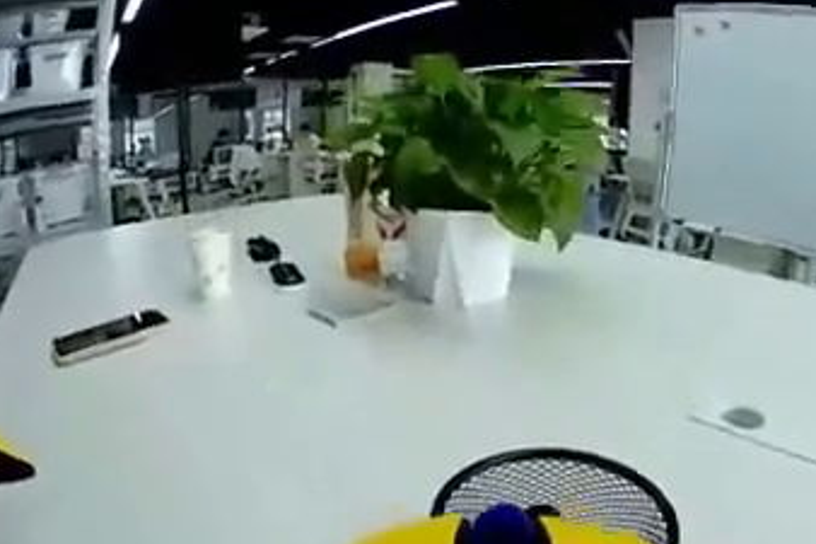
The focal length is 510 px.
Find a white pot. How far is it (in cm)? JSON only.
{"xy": [457, 250], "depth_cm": 63.7}
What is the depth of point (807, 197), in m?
1.00
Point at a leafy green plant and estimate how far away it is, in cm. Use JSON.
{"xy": [457, 141], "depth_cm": 56.6}
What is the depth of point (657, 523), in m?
0.17
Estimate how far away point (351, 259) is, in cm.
81.2
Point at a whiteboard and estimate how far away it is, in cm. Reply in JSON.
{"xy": [807, 122], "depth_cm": 96.3}
